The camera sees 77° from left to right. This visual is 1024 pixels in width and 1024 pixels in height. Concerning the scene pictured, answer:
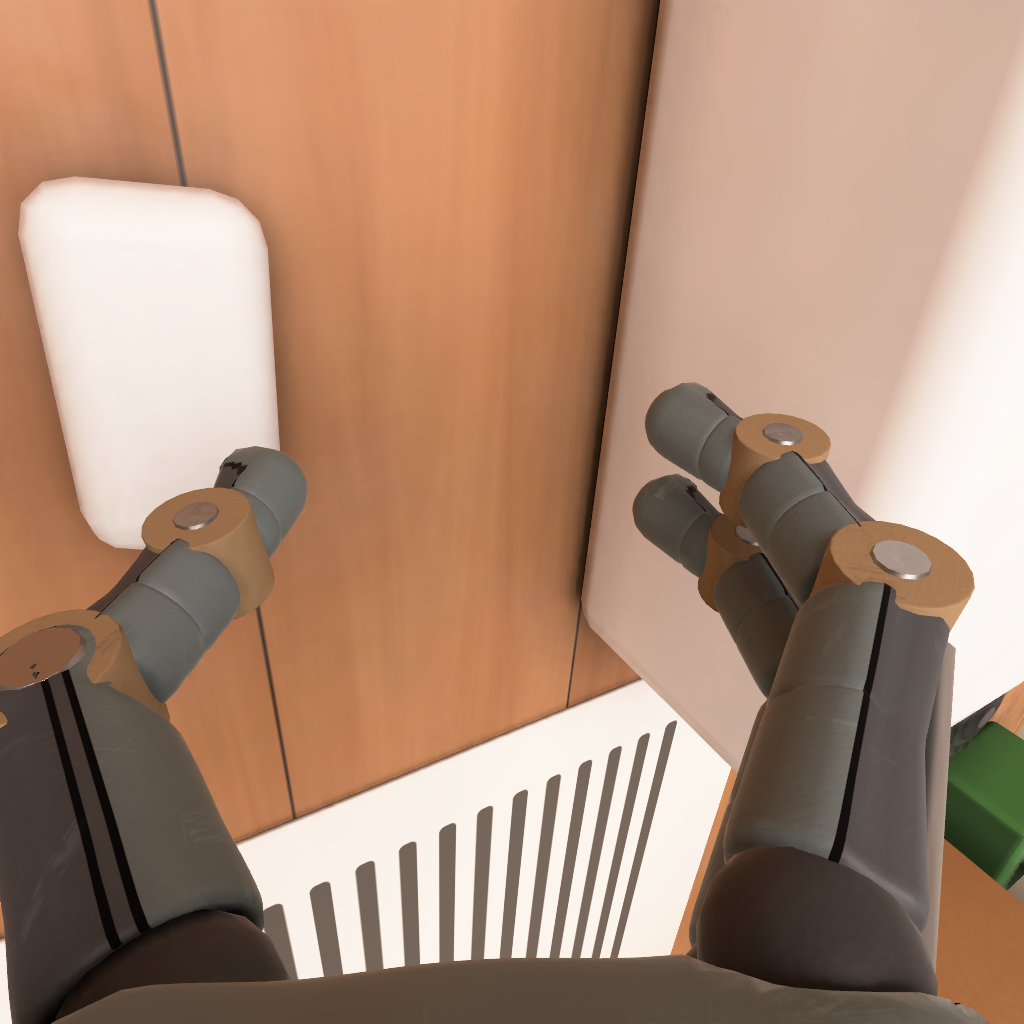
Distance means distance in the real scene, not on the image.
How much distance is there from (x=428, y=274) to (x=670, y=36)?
0.094m

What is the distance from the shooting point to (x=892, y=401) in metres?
0.146

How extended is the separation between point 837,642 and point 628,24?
204 mm

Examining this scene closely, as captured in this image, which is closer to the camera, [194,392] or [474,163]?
[194,392]

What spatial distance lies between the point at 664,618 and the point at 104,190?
0.667 feet

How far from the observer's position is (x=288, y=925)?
29.8 centimetres

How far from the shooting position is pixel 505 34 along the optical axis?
0.175 m

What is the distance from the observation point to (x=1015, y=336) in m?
0.131

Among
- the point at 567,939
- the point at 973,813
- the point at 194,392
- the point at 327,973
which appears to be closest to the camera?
the point at 194,392

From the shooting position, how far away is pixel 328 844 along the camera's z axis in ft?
0.938

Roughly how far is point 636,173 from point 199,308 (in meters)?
0.148

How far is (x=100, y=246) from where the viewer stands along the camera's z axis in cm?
13.2

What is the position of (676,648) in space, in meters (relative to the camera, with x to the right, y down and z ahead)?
(0.060, 0.049, 0.231)

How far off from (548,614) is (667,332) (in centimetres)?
14.2

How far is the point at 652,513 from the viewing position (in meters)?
0.117

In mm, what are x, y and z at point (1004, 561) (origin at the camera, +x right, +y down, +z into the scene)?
(140, 14, 182)

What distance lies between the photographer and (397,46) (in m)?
0.164

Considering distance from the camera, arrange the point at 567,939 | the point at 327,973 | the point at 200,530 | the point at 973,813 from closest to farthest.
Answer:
the point at 200,530
the point at 327,973
the point at 567,939
the point at 973,813

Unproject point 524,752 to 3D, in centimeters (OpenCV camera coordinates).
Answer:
(0.6, 12.4, 32.9)

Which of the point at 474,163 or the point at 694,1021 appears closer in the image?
the point at 694,1021

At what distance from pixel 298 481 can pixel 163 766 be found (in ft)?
0.185

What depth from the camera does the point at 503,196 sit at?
195mm

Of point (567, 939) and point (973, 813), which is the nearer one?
point (567, 939)
